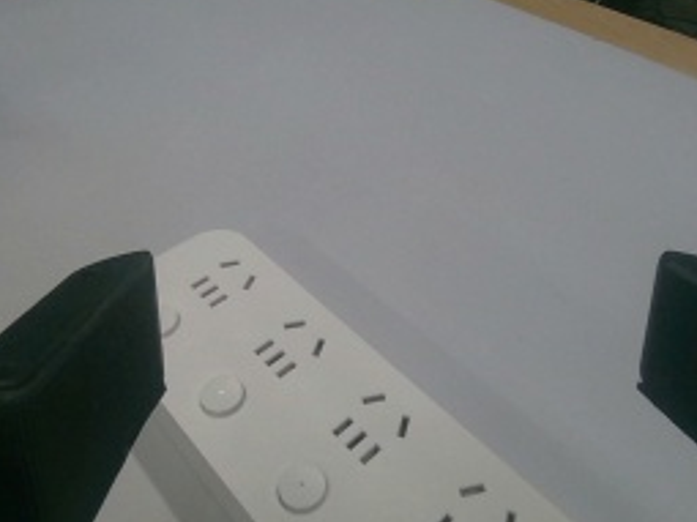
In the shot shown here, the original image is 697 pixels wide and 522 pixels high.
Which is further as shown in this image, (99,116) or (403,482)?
(99,116)

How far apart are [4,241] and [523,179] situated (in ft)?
0.904

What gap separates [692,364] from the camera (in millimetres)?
86

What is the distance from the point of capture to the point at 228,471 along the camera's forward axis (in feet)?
0.603

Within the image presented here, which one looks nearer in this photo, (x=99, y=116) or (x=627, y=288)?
(x=627, y=288)

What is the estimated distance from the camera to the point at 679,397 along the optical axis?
0.089 metres

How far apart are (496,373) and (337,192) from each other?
0.131m

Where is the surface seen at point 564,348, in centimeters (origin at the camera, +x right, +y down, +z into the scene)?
(9.1, 3.7, 25.3)

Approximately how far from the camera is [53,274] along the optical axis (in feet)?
0.916

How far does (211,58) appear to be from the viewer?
0.424 meters

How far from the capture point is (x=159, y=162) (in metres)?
0.340

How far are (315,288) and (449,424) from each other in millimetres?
102

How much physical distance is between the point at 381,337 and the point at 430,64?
0.241 metres

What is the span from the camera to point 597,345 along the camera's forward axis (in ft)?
0.835

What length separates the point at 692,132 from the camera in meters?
0.362

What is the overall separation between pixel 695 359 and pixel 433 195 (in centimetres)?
24.0

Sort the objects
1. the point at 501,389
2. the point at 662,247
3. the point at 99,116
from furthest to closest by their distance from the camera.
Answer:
the point at 99,116 → the point at 662,247 → the point at 501,389

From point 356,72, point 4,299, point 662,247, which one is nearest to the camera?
point 4,299

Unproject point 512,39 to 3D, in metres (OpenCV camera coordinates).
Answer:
(0.123, -0.167, 0.444)

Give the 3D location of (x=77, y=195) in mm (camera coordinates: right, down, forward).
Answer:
(-147, -36, 319)

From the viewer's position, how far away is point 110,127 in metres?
0.364

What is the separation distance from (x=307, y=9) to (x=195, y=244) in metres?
0.308

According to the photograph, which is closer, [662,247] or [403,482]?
[403,482]
